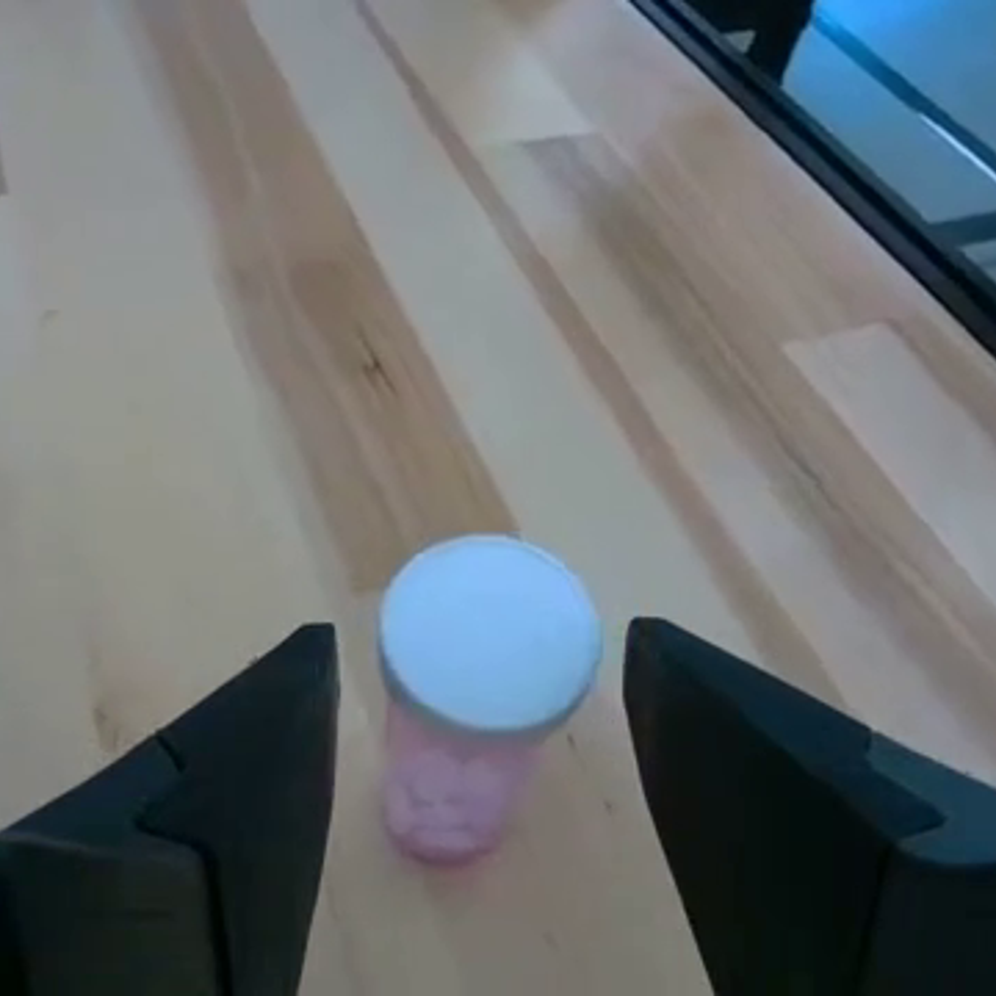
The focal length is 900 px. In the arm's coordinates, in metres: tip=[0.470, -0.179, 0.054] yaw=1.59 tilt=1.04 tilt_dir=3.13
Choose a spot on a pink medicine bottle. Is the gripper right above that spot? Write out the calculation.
Pink medicine bottle: at (485, 618)
Where the gripper would land: (481, 662)
Offset right in the image ≈ 0.000 m
Offset up in the image ≈ 0.003 m
Image right, in the arm's axes = (cos(yaw), sin(yaw)) = (cos(1.59), sin(1.59)) = (-0.019, 1.000)
Image up, in the arm's axes = (-sin(yaw), cos(yaw)) = (-1.000, -0.019)
Move = offset right × image right + offset up × image up = 0.000 × (-0.019, 1.000) + 0.003 × (-1.000, -0.019) = (-0.003, 0.000) m
Target = tip + move = (0.470, -0.179) + (-0.003, 0.000) = (0.467, -0.179) m
Length of the move = √((-0.003)² + 0.000²) = 0.003 m
Lined up (within 0.02 m)? 0.003 < 0.02, so yes
